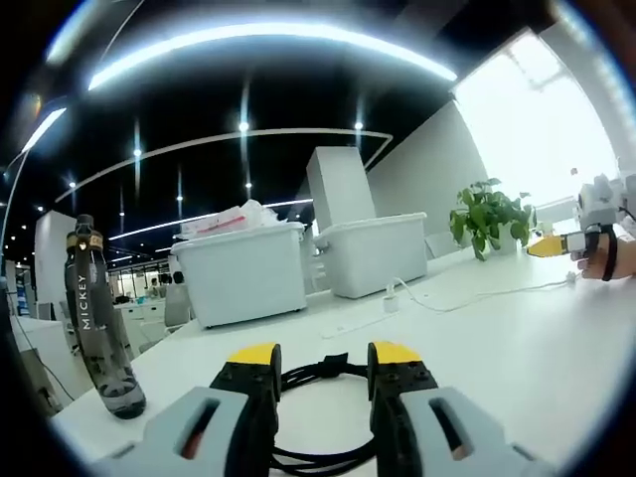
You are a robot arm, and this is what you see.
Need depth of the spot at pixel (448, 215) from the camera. approx. 262.0 cm
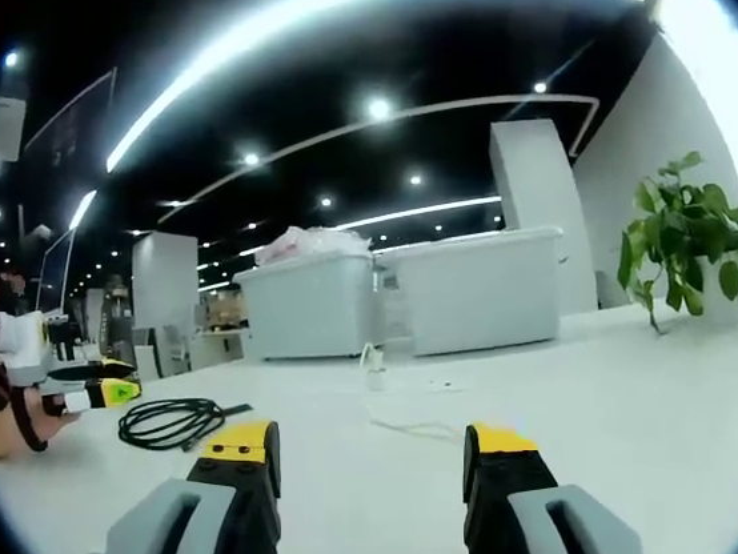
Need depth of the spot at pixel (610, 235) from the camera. approx. 254.6 cm
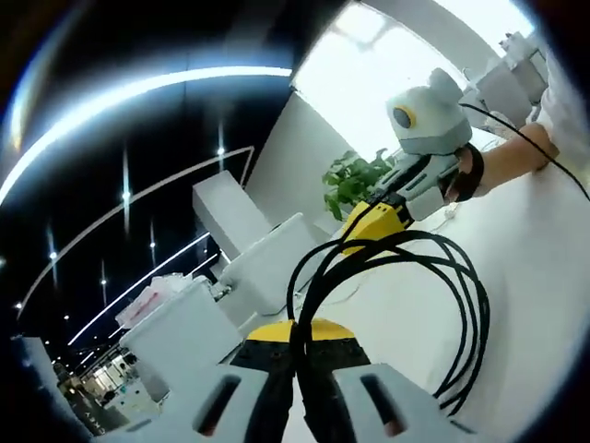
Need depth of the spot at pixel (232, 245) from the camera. approx. 281.2 cm
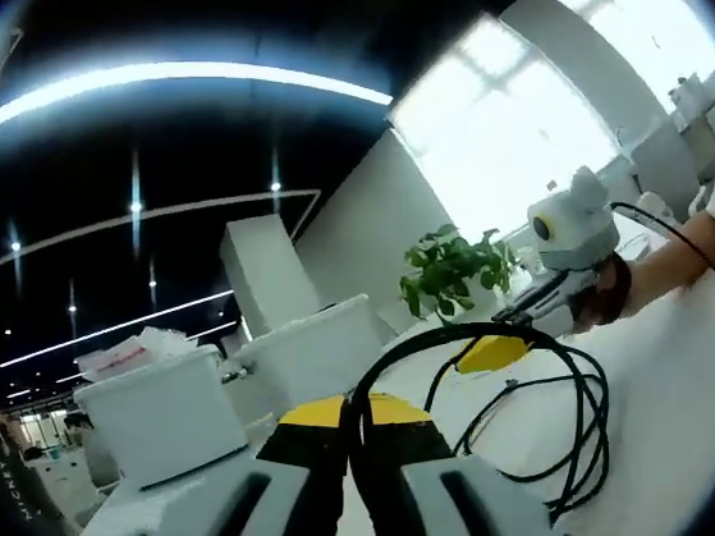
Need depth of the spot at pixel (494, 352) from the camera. approx. 17.3 cm
